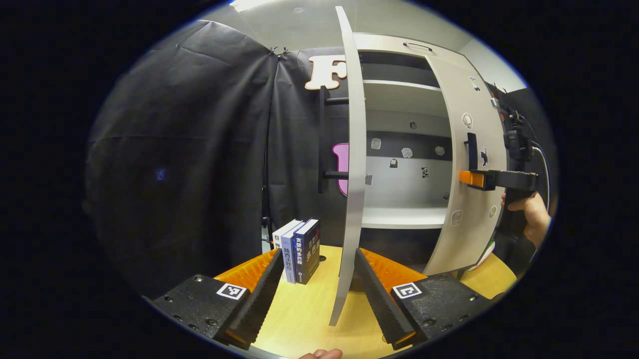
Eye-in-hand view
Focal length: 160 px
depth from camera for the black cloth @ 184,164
About 14.6 inches.
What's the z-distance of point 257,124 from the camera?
About 25.0 inches.
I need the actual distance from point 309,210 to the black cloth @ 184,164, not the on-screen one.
About 23.7 inches.
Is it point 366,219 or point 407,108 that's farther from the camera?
Point 407,108.
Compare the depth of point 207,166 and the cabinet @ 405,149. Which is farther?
The cabinet @ 405,149.
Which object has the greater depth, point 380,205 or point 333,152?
Point 333,152.
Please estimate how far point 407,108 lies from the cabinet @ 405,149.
About 7.7 inches.
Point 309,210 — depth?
About 30.7 inches.
